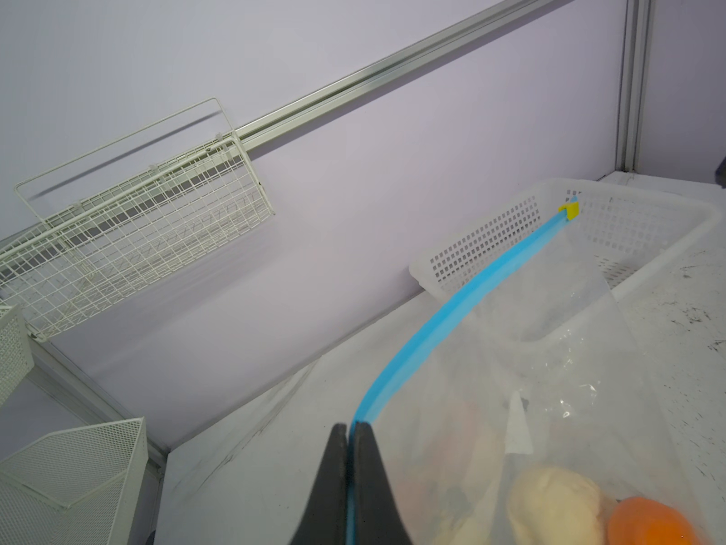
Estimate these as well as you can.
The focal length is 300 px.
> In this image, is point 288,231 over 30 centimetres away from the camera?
yes
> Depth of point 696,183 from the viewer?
61.4 centimetres
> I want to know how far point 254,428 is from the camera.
52.5 centimetres
